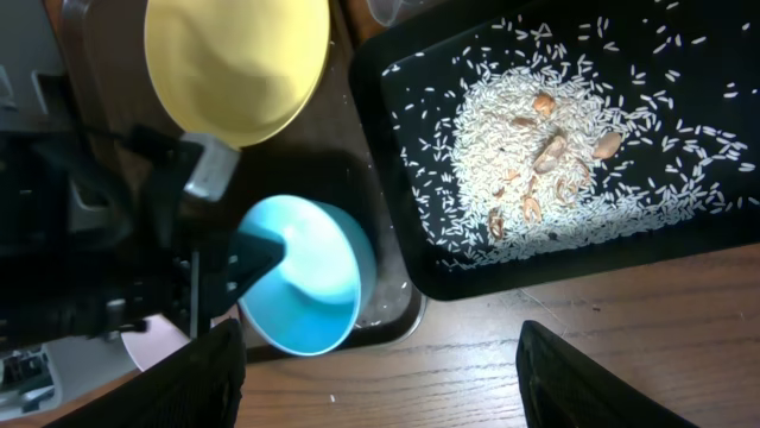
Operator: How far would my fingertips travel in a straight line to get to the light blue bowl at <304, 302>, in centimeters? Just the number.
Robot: 24.9
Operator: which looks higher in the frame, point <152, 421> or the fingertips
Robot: the fingertips
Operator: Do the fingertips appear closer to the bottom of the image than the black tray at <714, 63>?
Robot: yes
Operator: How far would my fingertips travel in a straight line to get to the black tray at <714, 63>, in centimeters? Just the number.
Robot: 26.9
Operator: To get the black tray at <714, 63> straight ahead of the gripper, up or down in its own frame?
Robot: up
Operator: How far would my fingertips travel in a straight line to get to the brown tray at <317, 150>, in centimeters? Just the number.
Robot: 24.8
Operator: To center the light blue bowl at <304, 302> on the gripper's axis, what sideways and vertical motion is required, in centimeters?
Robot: 6.3 left, then 13.7 down
